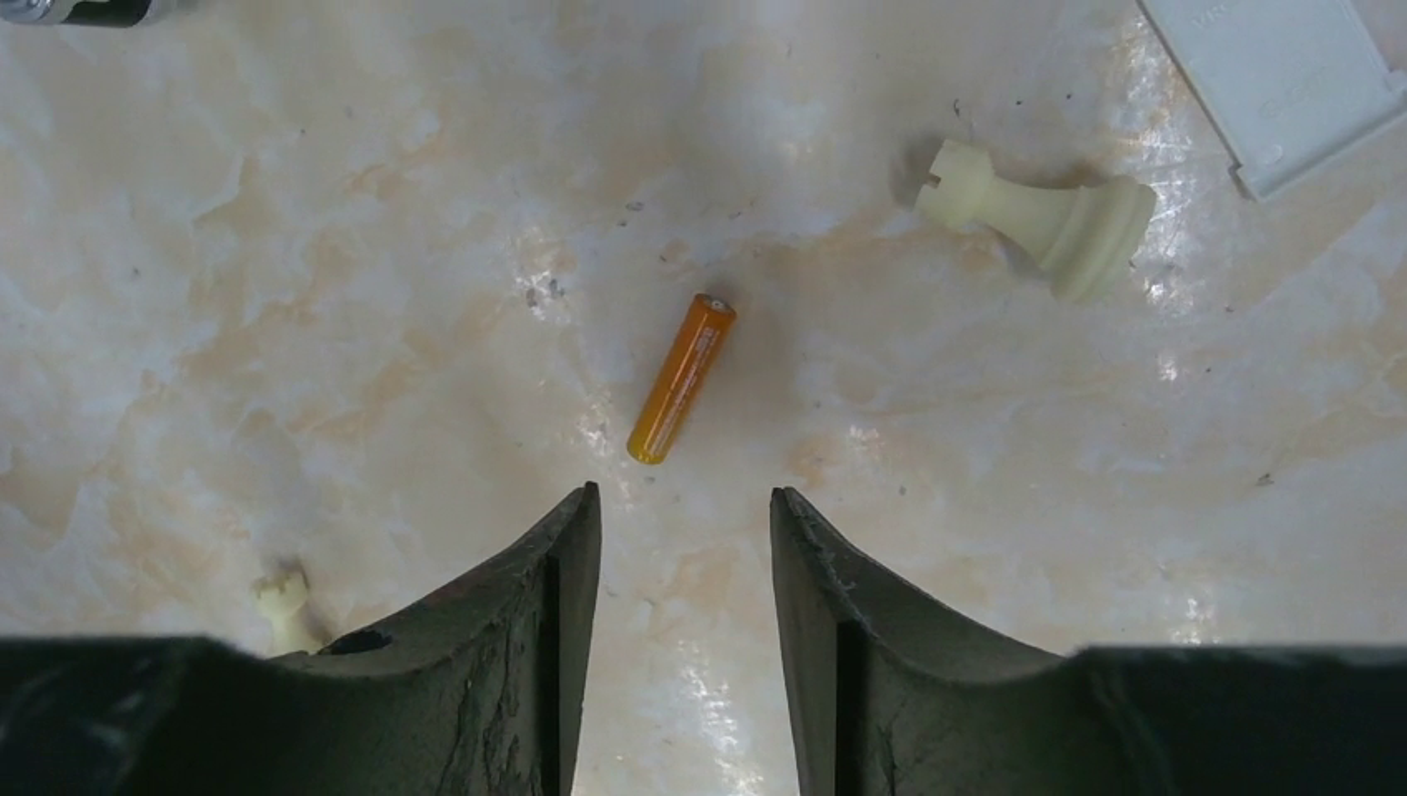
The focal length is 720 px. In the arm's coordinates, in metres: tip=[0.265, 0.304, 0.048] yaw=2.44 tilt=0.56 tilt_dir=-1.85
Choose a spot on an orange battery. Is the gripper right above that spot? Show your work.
Orange battery: at (710, 315)
Where the gripper would land: (718, 441)
Error right in the picture: about -0.001 m
Error up in the picture: about 0.033 m
Picture right, in the arm's axes = (cos(yaw), sin(yaw)) = (cos(2.44), sin(2.44)) = (-0.764, 0.645)
Picture up, in the arm's axes = (-sin(yaw), cos(yaw)) = (-0.645, -0.764)
Move = error right * picture right + error up * picture up = -0.001 * (-0.764, 0.645) + 0.033 * (-0.645, -0.764) = (-0.021, -0.026) m
Target = tip + move = (0.265, 0.304) + (-0.021, -0.026) = (0.244, 0.278) m
Distance to move = sqrt((-0.021)^2 + (-0.026)^2) = 0.033 m
Lined up (within 0.02 m)? 0.033 >= 0.02, so no
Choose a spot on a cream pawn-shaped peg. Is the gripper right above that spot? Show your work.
Cream pawn-shaped peg: at (1077, 228)
Where the gripper would land: (718, 441)
Error right in the picture: about 0.068 m
Error up in the picture: about 0.056 m
Picture right, in the arm's axes = (cos(yaw), sin(yaw)) = (cos(2.44), sin(2.44)) = (-0.764, 0.645)
Picture up, in the arm's axes = (-sin(yaw), cos(yaw)) = (-0.645, -0.764)
Move = error right * picture right + error up * picture up = 0.068 * (-0.764, 0.645) + 0.056 * (-0.645, -0.764) = (-0.088, 0.001) m
Target = tip + move = (0.265, 0.304) + (-0.088, 0.001) = (0.177, 0.305) m
Distance to move = sqrt((-0.088)^2 + 0.001^2) = 0.088 m
Lined up (within 0.02 m)? 0.088 >= 0.02, so no
